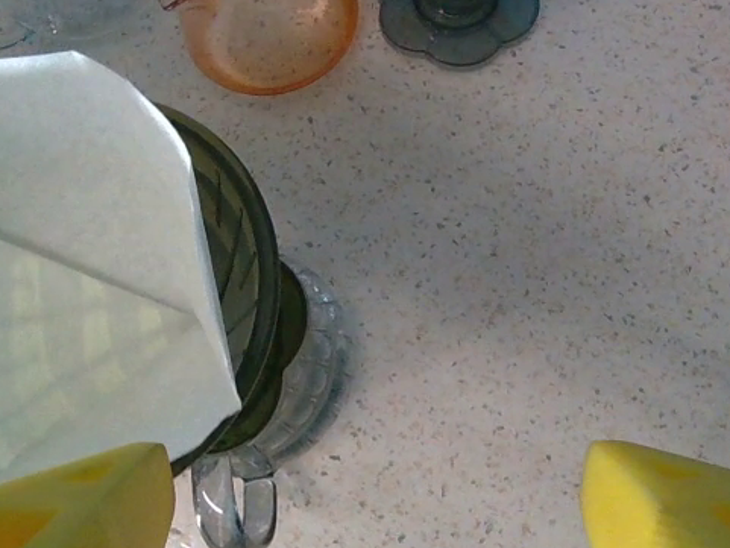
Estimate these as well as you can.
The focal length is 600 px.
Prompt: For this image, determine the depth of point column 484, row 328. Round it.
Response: 0.30 meters.

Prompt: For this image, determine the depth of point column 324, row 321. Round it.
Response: 0.31 meters.

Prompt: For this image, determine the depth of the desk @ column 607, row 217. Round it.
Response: 0.31 meters.

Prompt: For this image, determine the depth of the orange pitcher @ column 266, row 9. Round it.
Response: 0.36 meters.

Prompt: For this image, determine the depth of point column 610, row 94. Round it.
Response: 0.33 meters.

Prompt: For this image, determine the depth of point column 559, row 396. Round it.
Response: 0.29 meters.

